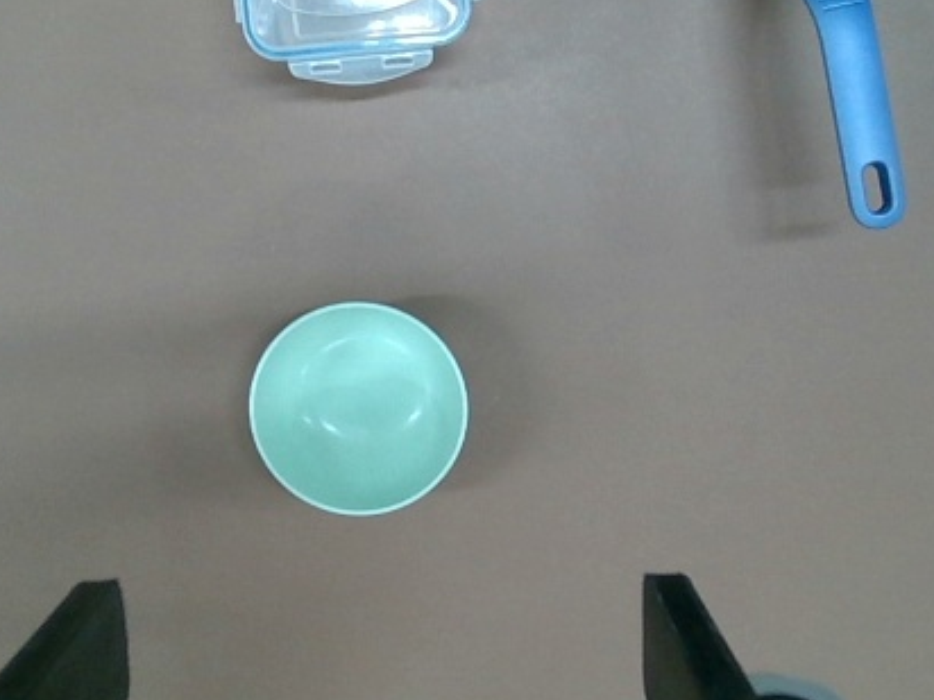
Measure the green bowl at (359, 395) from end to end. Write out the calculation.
Physical span ≈ 13.3 cm
Edge pixels: (250, 408), (465, 408)
Span in the image = 465 - 250 = 215 px
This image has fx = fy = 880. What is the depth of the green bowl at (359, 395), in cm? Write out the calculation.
Distance = focal length · physical span / span in the image = 880 · 13.3 / 215 = 54.4 cm
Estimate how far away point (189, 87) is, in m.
0.567
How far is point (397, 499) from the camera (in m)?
0.541
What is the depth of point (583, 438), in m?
0.588
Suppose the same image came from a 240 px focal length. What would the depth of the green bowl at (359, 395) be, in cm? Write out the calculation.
Distance = focal length · physical span / span in the image = 240 · 13.3 / 215 = 14.8 cm
